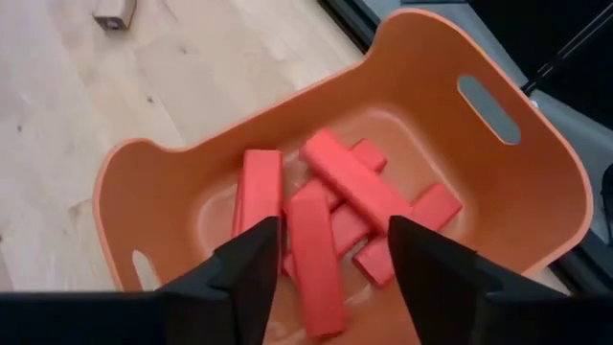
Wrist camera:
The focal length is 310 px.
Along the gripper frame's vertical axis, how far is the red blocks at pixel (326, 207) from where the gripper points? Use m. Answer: 0.027 down
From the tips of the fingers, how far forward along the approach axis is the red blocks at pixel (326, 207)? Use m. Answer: 0.069
